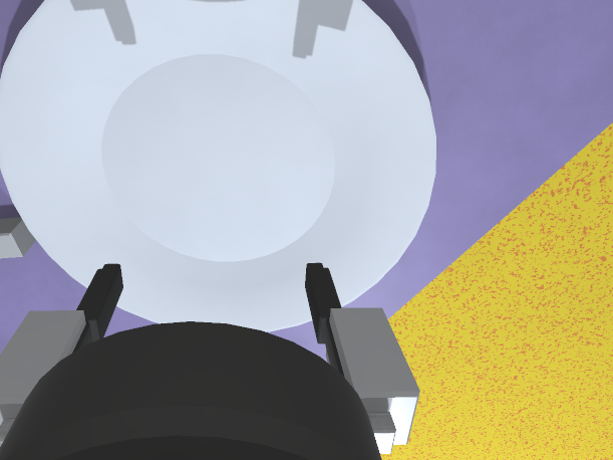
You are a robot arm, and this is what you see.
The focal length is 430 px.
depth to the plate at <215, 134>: 10.4 inches
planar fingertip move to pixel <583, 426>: right: 13.0 inches and down: 10.6 inches
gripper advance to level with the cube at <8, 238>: 4.5 inches
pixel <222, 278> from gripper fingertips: 5.9 inches
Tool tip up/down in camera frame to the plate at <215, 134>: up
